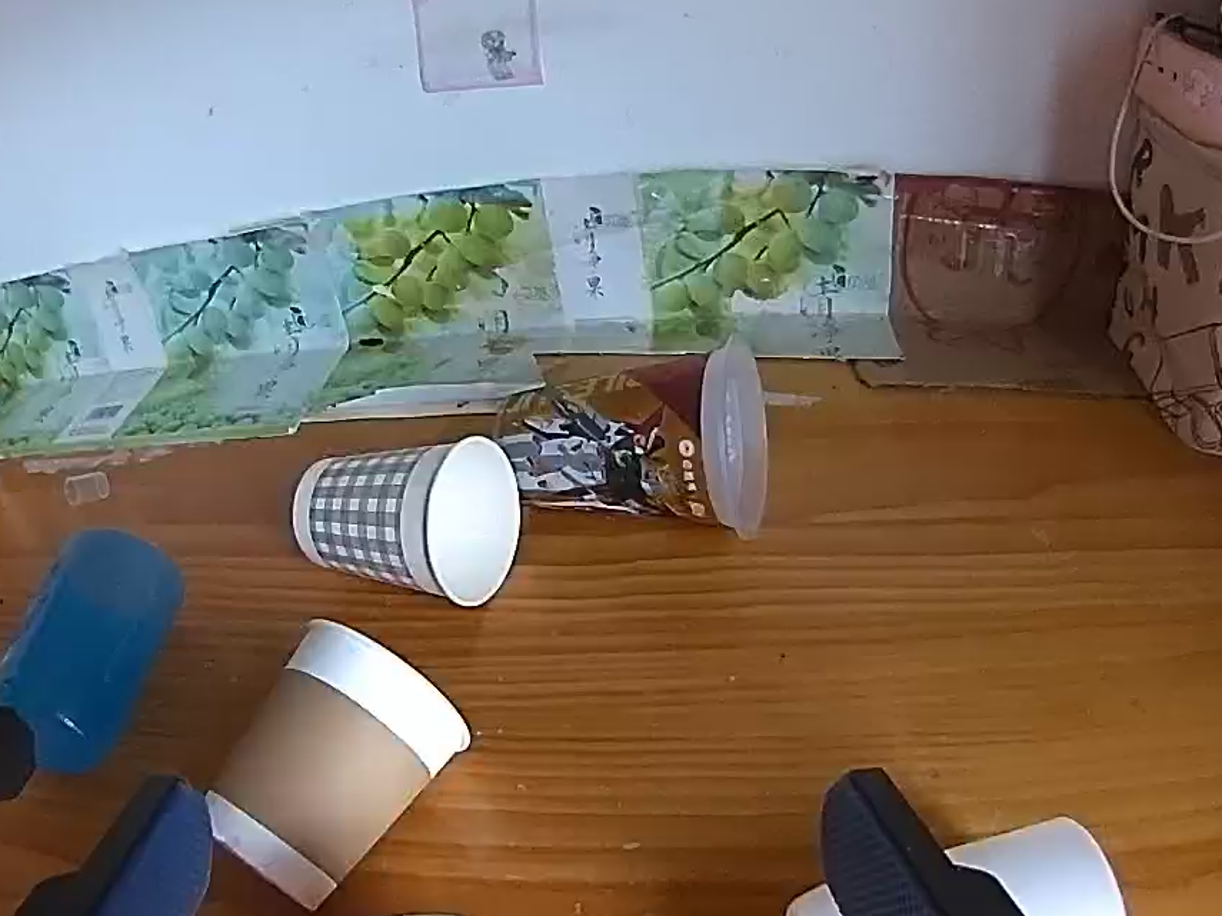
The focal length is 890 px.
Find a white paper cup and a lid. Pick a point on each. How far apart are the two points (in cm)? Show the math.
White paper cup: pixel (430, 522), depth ≈ 34.7 cm
Lid: pixel (732, 375), depth ≈ 35.7 cm
Gap in the image plane ≈ 13.8 cm
Depth gap = 35.7 - 34.7 = 1.0 cm
Straight-line distance = √(gap in the image plane² + depth gap²) = √(13.8² + 1.0²) = 13.8 cm
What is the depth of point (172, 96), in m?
0.489
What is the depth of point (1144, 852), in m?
0.239
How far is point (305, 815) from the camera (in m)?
0.261
